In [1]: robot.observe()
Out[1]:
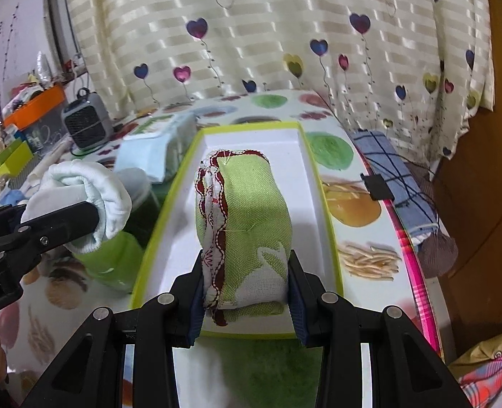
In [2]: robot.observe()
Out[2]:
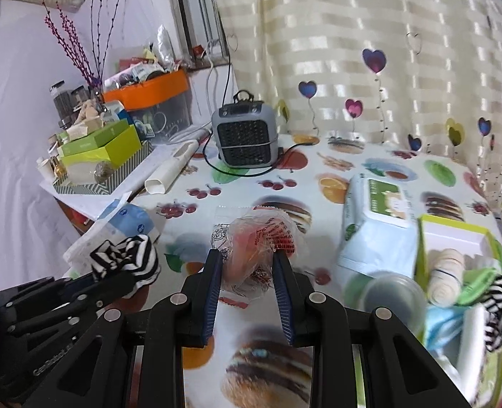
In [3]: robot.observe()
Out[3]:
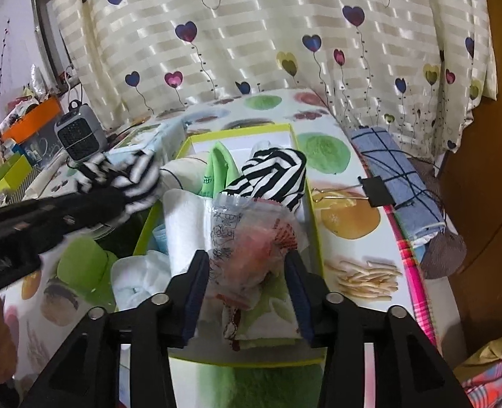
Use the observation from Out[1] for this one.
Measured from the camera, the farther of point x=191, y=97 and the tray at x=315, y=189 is point x=191, y=97.
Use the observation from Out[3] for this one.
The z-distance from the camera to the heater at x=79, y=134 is 378 mm.
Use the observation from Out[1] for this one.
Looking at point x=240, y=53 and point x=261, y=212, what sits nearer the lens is point x=261, y=212.
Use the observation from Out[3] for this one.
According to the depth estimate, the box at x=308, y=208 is 187 mm from the camera.
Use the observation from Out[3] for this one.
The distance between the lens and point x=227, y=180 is 201 mm.
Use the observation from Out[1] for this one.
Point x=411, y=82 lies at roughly 475 mm from the camera.
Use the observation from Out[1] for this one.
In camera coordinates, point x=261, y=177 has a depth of 137 mm.
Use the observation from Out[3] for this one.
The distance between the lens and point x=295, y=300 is 94 mm.
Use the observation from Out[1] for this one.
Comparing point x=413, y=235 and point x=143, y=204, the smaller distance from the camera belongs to point x=143, y=204.
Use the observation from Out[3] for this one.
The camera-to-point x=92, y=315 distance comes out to 59 mm.
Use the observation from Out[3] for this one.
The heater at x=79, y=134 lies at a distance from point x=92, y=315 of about 504 mm.
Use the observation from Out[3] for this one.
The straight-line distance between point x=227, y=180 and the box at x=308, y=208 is 76 mm.
